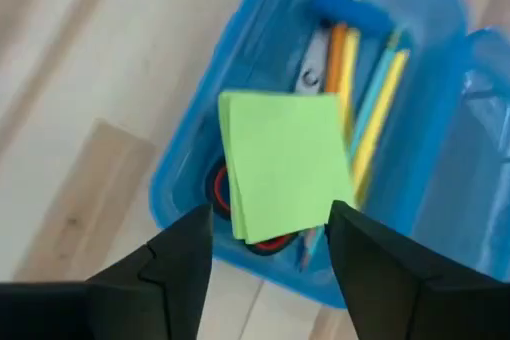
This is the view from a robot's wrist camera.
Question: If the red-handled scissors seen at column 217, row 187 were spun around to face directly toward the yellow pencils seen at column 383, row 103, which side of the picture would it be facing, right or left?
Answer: Right

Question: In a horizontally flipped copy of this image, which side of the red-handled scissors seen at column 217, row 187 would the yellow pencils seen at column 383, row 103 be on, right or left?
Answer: Left

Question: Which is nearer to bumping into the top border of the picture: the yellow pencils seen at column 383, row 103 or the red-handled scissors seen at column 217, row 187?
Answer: The yellow pencils

